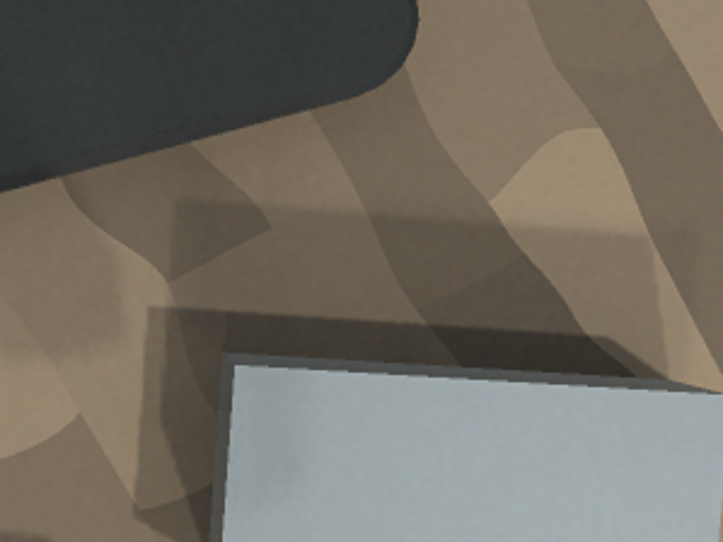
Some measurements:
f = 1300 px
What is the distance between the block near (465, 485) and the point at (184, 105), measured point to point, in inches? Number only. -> 2.4
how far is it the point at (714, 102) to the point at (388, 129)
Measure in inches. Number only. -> 1.9
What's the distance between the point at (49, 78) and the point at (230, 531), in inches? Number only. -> 2.4
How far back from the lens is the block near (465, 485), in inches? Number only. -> 6.5
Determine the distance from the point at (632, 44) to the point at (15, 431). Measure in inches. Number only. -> 4.0
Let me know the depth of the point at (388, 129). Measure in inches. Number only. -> 7.2
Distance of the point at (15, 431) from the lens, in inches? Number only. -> 6.8
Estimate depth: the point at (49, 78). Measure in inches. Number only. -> 6.5
